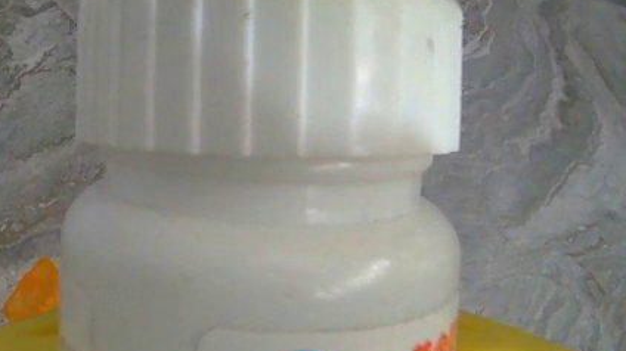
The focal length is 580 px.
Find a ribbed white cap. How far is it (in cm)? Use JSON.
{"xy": [236, 62], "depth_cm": 4.5}
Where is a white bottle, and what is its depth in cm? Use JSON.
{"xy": [260, 264], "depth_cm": 4.6}
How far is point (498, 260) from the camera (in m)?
0.354
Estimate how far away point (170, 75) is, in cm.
4.7
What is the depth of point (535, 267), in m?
0.356
